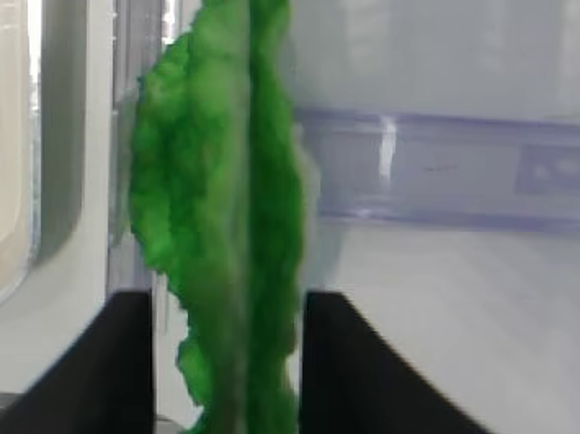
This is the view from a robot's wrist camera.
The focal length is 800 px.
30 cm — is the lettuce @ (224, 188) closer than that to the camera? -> yes
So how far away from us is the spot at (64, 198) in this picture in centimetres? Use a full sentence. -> The camera sees the spot at (64, 198) at a depth of 24.3 cm.
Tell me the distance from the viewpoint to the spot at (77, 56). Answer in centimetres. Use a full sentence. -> The distance between the lens and the spot at (77, 56) is 22.9 cm.
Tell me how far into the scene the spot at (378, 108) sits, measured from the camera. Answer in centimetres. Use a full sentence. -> The camera's distance to the spot at (378, 108) comes out to 23.7 cm.
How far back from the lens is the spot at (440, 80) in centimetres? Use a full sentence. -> The spot at (440, 80) lies at roughly 23.5 cm from the camera.
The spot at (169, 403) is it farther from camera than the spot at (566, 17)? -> yes
